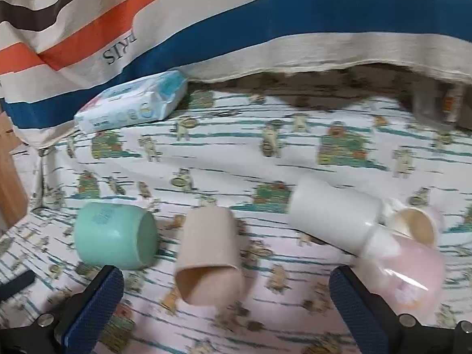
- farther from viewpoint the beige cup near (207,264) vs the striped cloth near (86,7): the striped cloth
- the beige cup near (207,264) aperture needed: 6.3 cm
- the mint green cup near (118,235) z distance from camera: 26.8 cm
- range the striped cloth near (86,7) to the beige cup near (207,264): 49.3 cm
